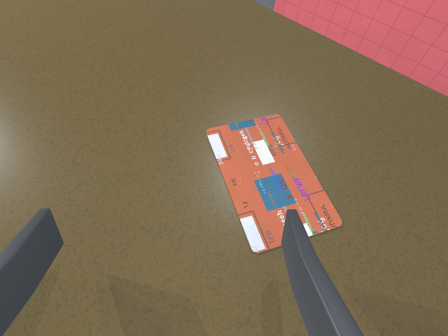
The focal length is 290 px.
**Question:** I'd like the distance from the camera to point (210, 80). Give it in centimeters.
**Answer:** ~21.7 cm

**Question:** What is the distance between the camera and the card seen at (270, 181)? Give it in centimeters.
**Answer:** ~17.2 cm

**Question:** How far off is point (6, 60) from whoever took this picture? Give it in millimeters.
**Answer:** ~215 mm

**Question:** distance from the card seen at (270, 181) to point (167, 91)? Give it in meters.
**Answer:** ~0.099 m

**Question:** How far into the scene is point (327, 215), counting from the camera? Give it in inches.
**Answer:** ~6.4 in

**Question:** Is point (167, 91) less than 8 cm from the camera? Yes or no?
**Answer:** no

